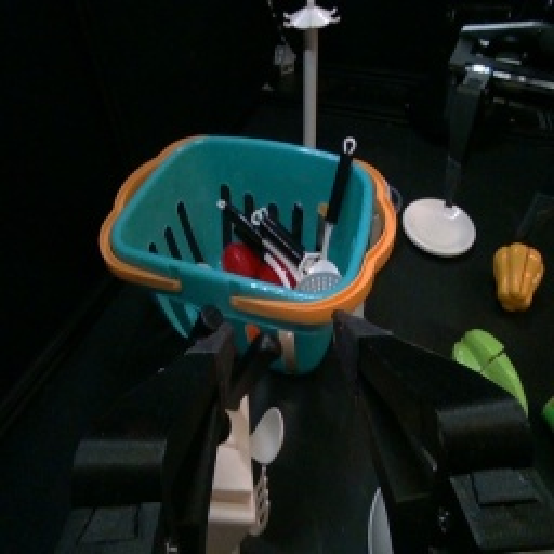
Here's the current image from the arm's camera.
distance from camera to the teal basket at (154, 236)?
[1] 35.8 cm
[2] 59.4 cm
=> 1
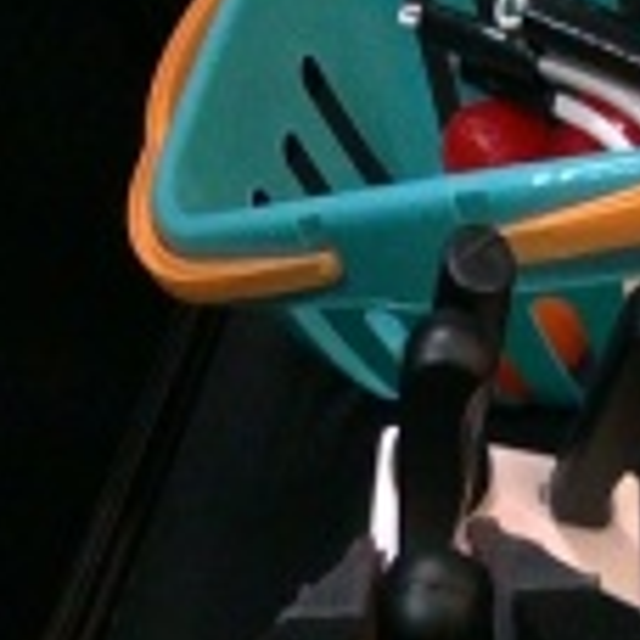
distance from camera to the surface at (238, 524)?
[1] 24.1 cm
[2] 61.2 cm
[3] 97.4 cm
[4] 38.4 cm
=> 4
